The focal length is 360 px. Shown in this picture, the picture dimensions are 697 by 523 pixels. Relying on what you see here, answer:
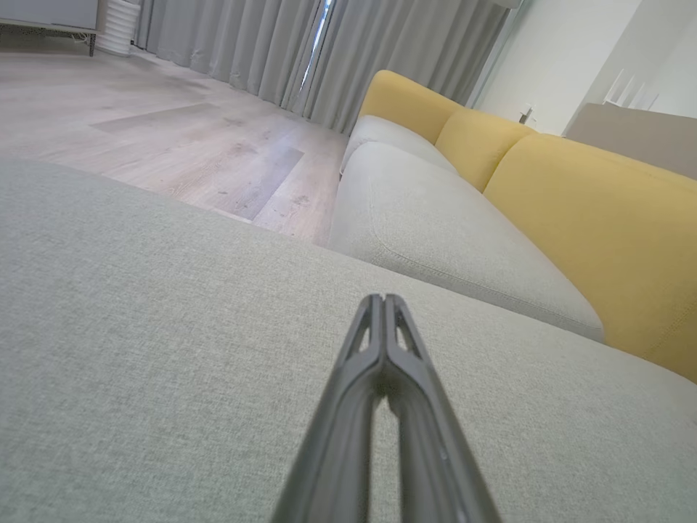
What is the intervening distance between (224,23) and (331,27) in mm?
902

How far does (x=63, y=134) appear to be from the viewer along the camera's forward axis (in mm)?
1272

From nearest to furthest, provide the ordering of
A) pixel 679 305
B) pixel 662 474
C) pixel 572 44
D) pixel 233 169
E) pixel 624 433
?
pixel 662 474 → pixel 624 433 → pixel 679 305 → pixel 233 169 → pixel 572 44

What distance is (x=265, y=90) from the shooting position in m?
3.342

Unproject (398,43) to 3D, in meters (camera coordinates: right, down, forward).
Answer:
(0.440, -1.915, 3.147)

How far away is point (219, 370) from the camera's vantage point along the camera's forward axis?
0.687 feet

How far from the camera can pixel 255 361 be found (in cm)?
22.3

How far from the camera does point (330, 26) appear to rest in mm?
3120

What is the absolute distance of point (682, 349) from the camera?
0.618 metres

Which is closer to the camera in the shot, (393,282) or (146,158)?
(393,282)

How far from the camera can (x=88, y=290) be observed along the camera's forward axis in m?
0.229

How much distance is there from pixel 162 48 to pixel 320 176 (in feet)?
7.622

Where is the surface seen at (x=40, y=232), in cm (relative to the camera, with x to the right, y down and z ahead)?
(-22.1, -2.1, 26.8)

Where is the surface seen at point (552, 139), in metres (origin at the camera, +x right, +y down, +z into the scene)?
(0.784, -0.472, 1.309)

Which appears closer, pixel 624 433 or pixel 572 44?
pixel 624 433

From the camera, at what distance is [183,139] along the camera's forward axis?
167.2 cm

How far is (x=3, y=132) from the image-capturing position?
1.137 meters

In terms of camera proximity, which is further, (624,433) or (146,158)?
(146,158)

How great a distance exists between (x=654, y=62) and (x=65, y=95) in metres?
2.619

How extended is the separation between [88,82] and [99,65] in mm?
499

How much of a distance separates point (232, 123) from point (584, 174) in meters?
1.935

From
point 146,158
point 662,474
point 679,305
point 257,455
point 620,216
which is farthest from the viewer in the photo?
point 146,158

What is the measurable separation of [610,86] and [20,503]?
217.3 centimetres
